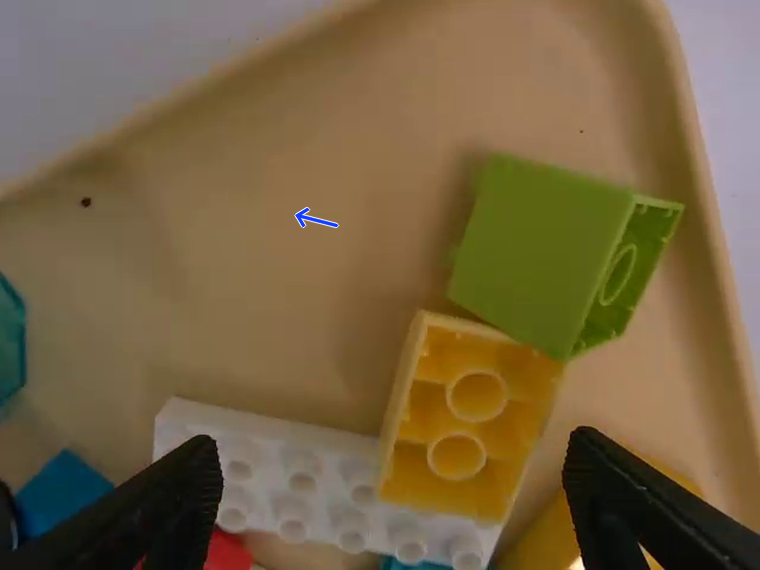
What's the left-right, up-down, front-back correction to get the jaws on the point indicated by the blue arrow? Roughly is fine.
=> Left by 0.02 metres / up by 0.04 metres / forward by 0.04 metres
